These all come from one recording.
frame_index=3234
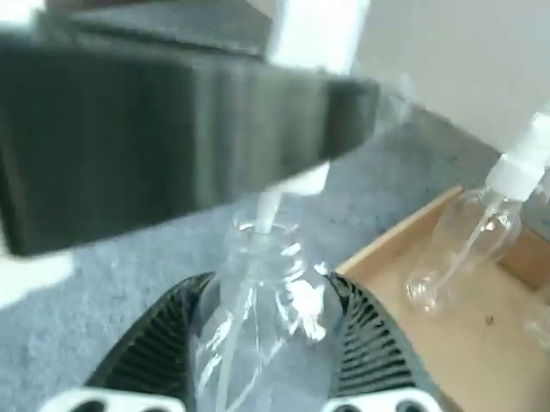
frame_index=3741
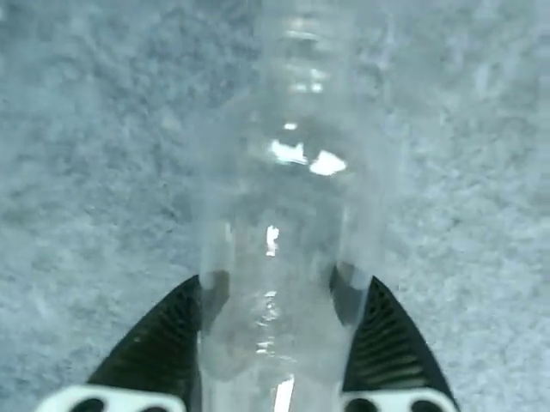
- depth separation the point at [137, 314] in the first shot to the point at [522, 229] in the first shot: 0.042 m.
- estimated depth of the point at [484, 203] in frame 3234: 0.218 m.
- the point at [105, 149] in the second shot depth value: 0.104 m.
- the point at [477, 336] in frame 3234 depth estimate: 0.268 m.
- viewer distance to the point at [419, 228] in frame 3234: 0.310 m.
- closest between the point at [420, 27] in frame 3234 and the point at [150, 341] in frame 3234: The point at [150, 341] in frame 3234.
